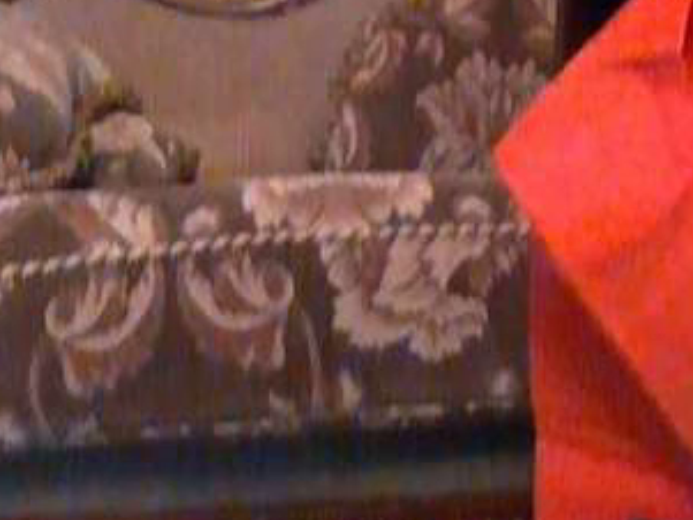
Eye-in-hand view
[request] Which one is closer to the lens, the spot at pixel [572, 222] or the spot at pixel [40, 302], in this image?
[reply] The spot at pixel [572, 222].
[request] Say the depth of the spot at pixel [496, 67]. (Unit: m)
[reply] Approx. 1.49 m.
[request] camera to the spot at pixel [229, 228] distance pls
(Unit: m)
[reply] Approx. 0.90 m.
